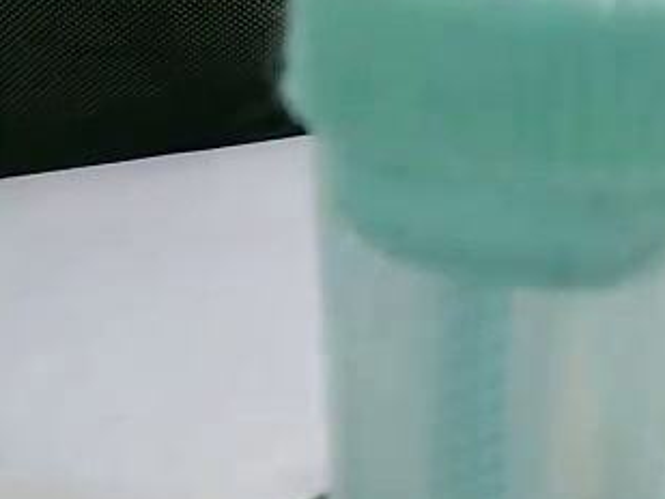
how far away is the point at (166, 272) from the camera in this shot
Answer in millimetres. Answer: The depth is 409 mm.
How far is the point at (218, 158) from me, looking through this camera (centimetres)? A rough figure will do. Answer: It's about 48 cm away.
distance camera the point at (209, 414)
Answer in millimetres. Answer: The depth is 336 mm.
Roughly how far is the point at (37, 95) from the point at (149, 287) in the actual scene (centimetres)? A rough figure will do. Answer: I'd say 33 cm.
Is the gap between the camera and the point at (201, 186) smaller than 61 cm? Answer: Yes
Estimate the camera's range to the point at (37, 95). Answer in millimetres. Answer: 681 mm.
